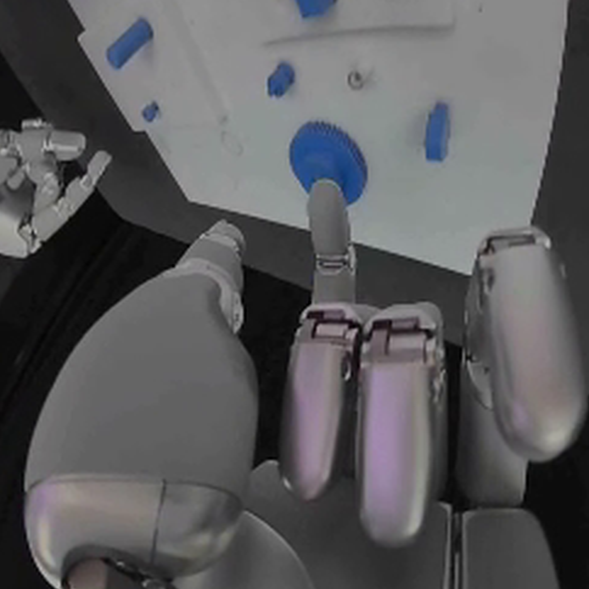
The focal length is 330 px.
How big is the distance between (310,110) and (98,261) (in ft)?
4.137

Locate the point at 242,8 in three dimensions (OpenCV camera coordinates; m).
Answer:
(-0.031, -0.141, 0.173)

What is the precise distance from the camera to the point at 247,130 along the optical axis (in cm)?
26.3

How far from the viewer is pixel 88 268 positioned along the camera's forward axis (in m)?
1.178

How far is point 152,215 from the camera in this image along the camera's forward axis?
0.556m

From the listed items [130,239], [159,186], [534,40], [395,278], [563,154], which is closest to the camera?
[534,40]

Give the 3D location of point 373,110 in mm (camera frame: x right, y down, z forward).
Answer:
(50, -90, 190)

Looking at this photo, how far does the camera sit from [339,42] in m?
0.166

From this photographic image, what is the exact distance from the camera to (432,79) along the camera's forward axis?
0.154 meters

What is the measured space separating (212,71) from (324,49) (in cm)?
10.1

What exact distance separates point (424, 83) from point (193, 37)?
166 mm

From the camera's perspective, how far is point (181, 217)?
0.491 meters

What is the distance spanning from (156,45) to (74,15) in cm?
15.7

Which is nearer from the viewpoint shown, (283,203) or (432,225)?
(432,225)

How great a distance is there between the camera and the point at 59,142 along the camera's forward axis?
0.233 meters

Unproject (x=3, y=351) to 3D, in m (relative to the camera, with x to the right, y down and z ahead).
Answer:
(-1.072, 0.183, 0.935)

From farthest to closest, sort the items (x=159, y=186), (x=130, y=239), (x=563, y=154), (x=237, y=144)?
(x=130, y=239) → (x=159, y=186) → (x=237, y=144) → (x=563, y=154)

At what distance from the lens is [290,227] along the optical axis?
356 millimetres

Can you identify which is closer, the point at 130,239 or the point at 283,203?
the point at 283,203

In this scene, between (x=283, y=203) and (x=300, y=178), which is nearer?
(x=300, y=178)

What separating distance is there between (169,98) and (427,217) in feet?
0.749

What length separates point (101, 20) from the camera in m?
0.218

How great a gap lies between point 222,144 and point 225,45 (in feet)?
0.318
